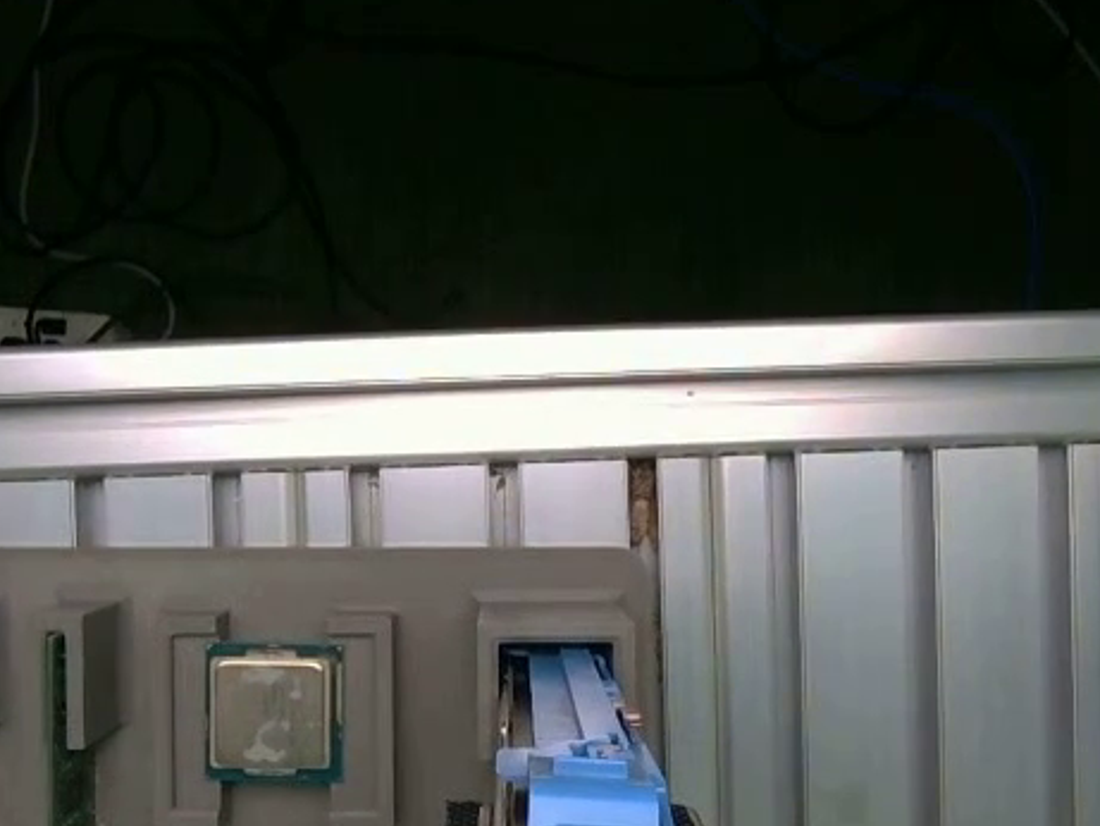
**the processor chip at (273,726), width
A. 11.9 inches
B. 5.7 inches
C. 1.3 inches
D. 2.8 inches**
C

